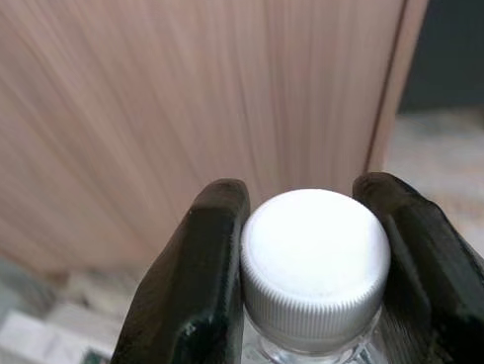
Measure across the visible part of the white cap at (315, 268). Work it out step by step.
True size ~ 3.1 cm
Edges: (315, 189), (315, 352)
Apparent size = 352 - 189 = 163 px
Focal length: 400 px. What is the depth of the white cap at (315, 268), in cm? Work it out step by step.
Distance = focal length * true size / apparent size = 400 * 3.1 / 163 = 7.6 cm
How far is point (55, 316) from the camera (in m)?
0.773
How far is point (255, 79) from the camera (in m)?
0.373
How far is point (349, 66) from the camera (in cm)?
37.4
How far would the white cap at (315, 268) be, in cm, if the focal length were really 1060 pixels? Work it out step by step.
Distance = focal length * true size / apparent size = 1060 * 3.1 / 163 = 20.2 cm
